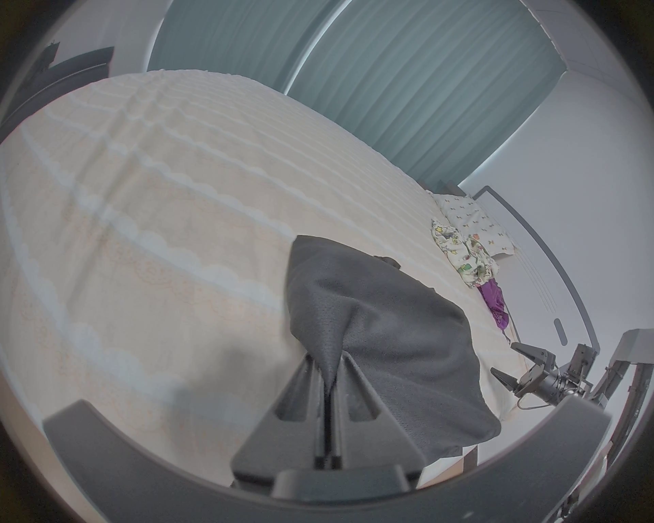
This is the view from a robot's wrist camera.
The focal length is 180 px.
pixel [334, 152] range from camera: 45cm.
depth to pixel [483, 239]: 85cm.
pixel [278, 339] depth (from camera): 11cm.
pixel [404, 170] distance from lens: 147cm.
